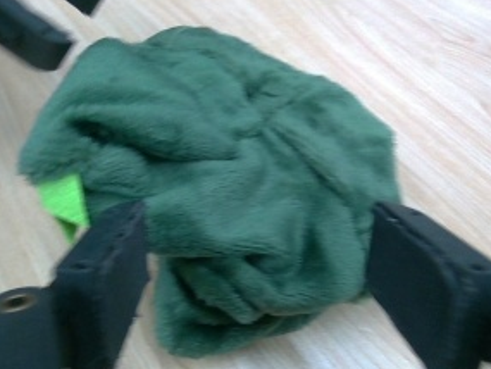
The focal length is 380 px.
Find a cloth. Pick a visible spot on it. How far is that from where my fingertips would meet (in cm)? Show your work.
Where the fingertips would meet: at (254, 230), depth ≈ 11.2 cm
Cloth: at (231, 176), depth ≈ 13.1 cm
Ahead = object depth - fingertip depth = 13.1 - 11.2 = 1.9 cm
Right of the fingertips ≈ -0.6 cm
Down from the fingertips ≈ -1.7 cm
Distance = √(ahead² + right² + down²) = √(1.9² + (-0.6)² + (-1.7)²) = 2.6 cm
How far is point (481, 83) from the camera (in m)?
0.245
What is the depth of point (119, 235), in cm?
8.1
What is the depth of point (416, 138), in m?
0.219
